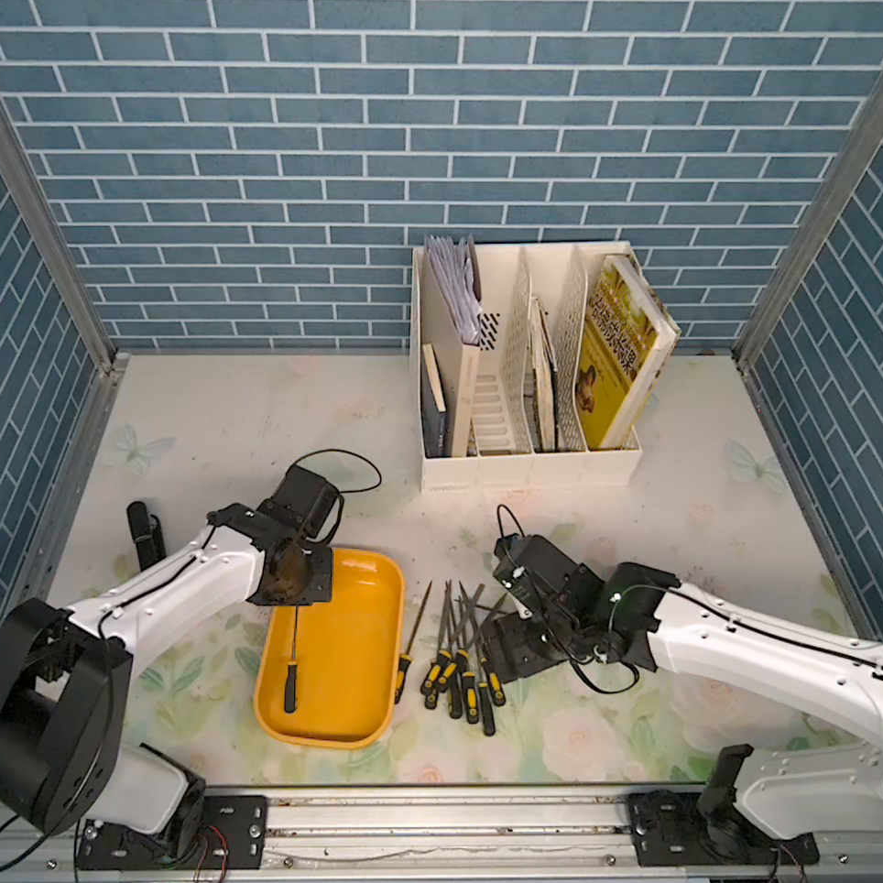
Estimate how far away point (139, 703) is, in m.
0.846
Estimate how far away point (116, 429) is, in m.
1.127
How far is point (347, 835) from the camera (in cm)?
76.3
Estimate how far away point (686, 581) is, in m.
0.957
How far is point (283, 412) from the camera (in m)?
1.149
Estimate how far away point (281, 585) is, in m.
0.726
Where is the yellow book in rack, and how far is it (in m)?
(629, 338), 0.941 m
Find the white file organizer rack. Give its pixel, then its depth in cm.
(522, 377), 103.2 cm
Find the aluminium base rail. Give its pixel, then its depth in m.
(525, 857), 0.741 m
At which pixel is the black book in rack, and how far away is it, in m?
(437, 424), 0.933 m
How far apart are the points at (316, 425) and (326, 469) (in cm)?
8.9
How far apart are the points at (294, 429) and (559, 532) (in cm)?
45.8
